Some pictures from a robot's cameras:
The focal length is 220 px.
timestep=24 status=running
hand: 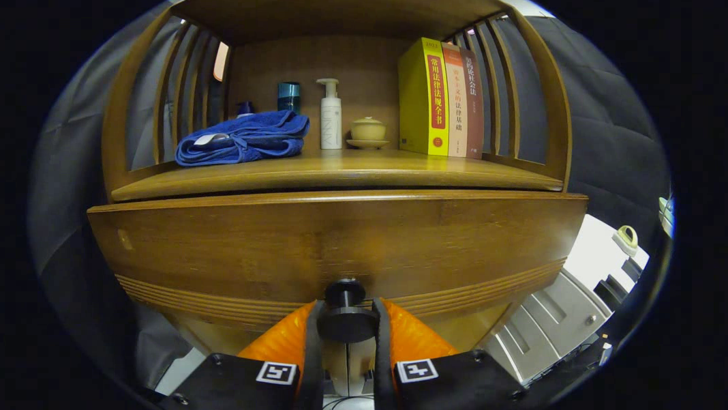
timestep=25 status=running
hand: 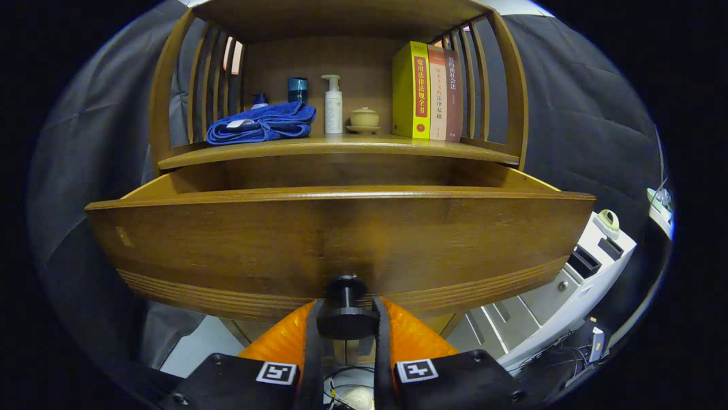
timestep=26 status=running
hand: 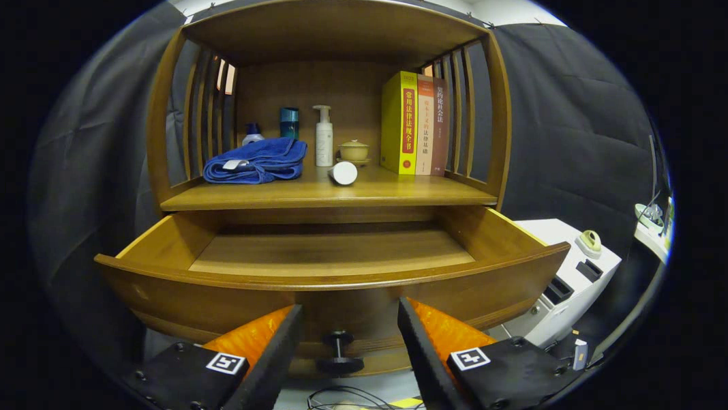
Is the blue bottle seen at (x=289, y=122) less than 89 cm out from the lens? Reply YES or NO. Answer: YES
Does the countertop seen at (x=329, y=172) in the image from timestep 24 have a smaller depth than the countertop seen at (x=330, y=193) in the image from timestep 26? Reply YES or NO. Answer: YES
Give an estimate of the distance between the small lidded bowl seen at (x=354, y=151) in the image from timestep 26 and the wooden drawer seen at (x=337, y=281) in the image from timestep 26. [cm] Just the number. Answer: 47.4
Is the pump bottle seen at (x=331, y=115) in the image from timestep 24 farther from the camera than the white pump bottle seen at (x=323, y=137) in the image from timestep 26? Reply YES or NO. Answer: NO
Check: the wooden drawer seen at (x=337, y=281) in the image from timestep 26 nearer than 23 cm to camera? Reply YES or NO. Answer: YES
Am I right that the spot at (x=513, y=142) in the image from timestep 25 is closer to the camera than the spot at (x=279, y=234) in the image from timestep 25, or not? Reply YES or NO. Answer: NO
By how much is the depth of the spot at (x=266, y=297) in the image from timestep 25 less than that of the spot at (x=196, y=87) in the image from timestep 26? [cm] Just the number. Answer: 17.2
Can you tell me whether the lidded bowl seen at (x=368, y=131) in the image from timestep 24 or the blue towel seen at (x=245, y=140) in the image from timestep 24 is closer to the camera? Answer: blue towel
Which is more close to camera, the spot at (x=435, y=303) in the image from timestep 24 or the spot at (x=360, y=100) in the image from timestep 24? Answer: spot at (x=435, y=303) in the image from timestep 24
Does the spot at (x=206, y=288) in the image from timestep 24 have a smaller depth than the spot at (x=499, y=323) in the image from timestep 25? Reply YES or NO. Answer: YES
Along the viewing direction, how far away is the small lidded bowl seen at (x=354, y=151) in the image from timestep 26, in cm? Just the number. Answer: 55.7
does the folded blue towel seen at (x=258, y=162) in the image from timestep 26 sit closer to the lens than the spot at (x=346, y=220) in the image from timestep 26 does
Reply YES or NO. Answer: YES
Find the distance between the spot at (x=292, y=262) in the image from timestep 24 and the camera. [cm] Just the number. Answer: 13.4
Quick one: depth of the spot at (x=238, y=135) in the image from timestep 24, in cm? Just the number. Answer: 24.8
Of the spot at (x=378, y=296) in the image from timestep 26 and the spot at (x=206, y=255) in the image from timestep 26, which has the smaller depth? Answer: spot at (x=378, y=296) in the image from timestep 26
